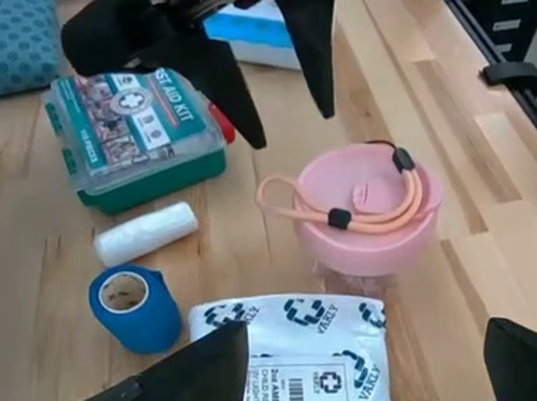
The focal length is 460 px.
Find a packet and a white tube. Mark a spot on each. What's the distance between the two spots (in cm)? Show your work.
Packet: pixel (315, 398), depth ≈ 25.1 cm
White tube: pixel (146, 232), depth ≈ 34.5 cm
Difference across the image ≈ 16.2 cm
Depth difference = 34.5 − 25.1 = 9.4 cm
Total distance = √(difference across the image² + depth difference²) = √(16.2² + 9.4²) = 18.7 cm
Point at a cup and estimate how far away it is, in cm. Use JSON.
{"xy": [368, 211], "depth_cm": 27.5}
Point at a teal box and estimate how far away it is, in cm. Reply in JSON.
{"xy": [137, 124], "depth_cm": 37.4}
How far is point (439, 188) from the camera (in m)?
0.276
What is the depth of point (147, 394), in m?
0.068
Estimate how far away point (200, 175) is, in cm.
39.5
